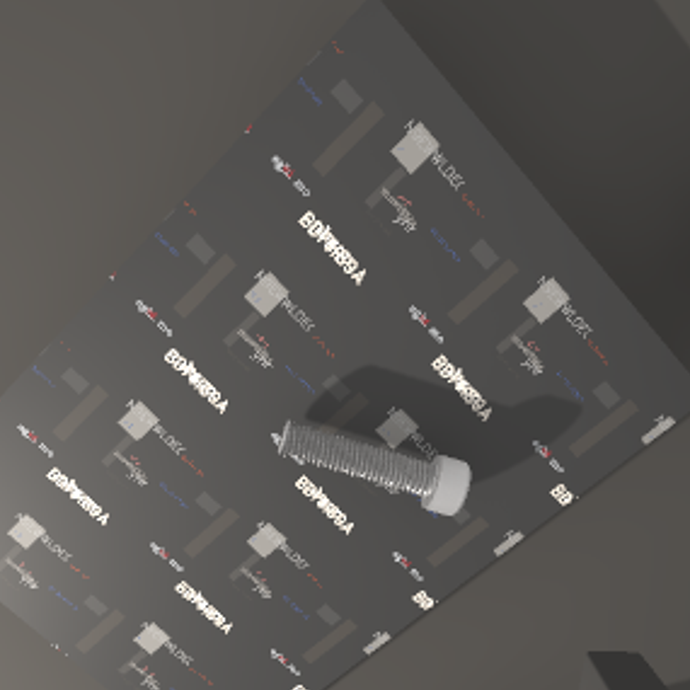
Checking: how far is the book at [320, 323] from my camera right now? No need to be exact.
0.20 meters.

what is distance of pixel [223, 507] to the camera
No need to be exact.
0.21 meters.

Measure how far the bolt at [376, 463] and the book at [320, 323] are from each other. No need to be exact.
0.04 meters.

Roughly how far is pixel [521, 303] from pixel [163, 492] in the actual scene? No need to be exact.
0.11 meters.

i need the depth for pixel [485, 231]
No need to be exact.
0.20 meters.

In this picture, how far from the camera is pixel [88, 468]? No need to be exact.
0.21 meters.

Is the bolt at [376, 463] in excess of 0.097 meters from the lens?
Yes.

